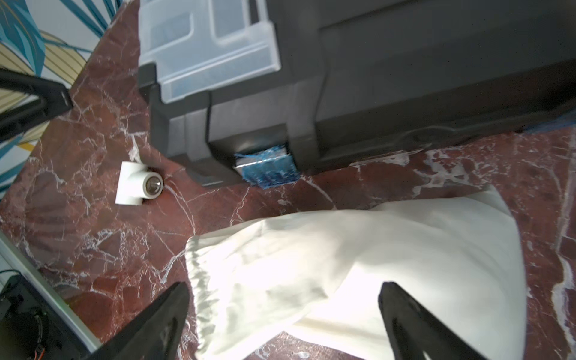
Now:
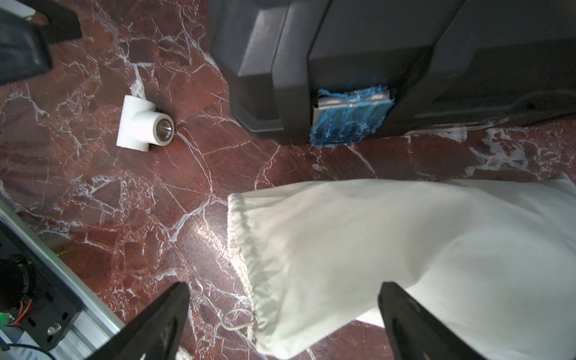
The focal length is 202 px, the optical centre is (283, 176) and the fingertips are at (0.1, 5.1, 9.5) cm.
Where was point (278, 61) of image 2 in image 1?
[188, 145]
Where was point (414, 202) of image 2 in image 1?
[328, 230]
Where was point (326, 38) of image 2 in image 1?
[215, 129]
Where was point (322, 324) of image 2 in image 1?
[245, 343]
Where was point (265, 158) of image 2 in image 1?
[238, 199]
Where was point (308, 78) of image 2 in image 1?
[212, 152]
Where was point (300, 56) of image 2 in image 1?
[201, 141]
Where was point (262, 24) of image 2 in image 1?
[172, 126]
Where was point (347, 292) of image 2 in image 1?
[269, 312]
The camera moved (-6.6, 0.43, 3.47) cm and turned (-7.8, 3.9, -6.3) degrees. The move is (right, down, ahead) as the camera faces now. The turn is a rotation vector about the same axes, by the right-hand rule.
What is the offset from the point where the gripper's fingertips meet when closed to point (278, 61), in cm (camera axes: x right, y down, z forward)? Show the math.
In image 1: (188, 145)
Lens distortion: small
Corrected for the turn = (188, 145) rotated by (7.8, -3.9, 6.3) degrees = (173, 103)
Shift in x = 173 - 278 = -105 px
Pixels from centre = 173 - 283 = -110 px
Depth = (focal length * move right - pixels from centre * move ahead) / shift = (202 * (-6.6) - (-110) * 3.47) / (-105) = (-1333.2 - (-381.7)) / (-105) = -951.5 / (-105) = 9.1 cm
Right of the camera: about -0.2 cm
Down from the camera: about -4.8 cm
From the fingertips = (right, down, depth) - fingertips = (-0.2, -4.8, 9.1) - (0.1, 5.1, 9.5) = (-0.3, -9.9, -0.4) cm
Would the fingertips close on that exact spot? no
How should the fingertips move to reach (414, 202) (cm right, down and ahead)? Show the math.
In image 1: (328, 230)
Lens distortion: small
Corrected for the turn = (328, 230) rotated by (7.8, -3.9, 6.3) degrees = (308, 205)
Shift in x = 308 - 414 = -106 px
Pixels from centre = 308 - 283 = 25 px
Depth = (focal length * move right - pixels from centre * move ahead) / shift = (202 * (-6.6) - 25 * 3.47) / (-106) = (-1333.2 - 86.75) / (-106) = -1419.95 / (-106) = 13.4 cm
Right of the camera = (x - centre x) * depth / focal length = (414 - 283) * 13.4 / 202 = 8.7 cm
Down from the camera = (y - centre y) * depth / focal length = (202 - 176) * 13.4 / 202 = 1.7 cm
From the fingertips = (right, down, depth) - fingertips = (8.7, 1.7, 13.4) - (0.1, 5.1, 9.5) = (8.6, -3.4, 3.9) cm
Would the fingertips close on that exact spot? no
